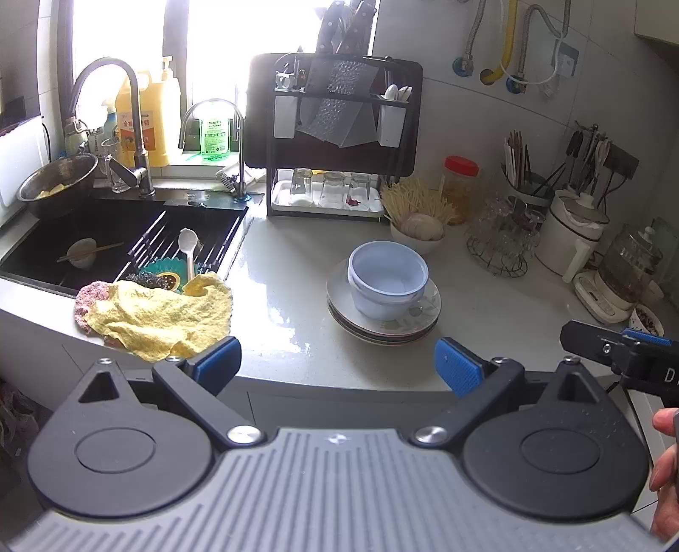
Please tell me the depth of the rack @ (335, 139) as seen from the camera.
1. 62.7 centimetres 2. 103.9 centimetres
1.
What's the as-the-crow-flies distance from the sink @ (85, 220) to the rack @ (335, 139)?
1. 46.5 centimetres 2. 81.3 centimetres
2.
Is the separation between the plates @ (381, 328) and the camera under 20 centimetres?
1. Yes 2. No
2.
Say which is more distant from the camera: the sink @ (85, 220) or the surface at (192, 306).
1. the surface at (192, 306) 2. the sink @ (85, 220)
2.
